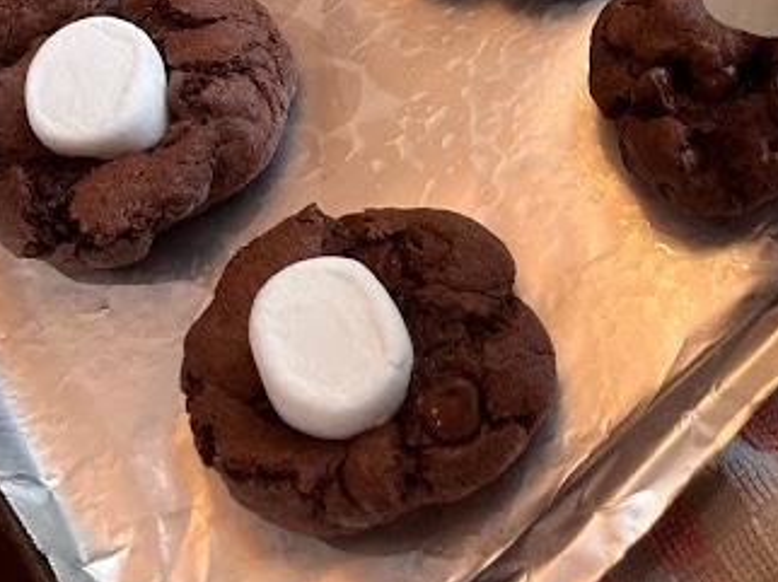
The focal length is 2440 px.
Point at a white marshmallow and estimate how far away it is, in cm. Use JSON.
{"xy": [329, 348], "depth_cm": 41.8}
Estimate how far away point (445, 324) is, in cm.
42.8
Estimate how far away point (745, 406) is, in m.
0.432
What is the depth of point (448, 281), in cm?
43.2
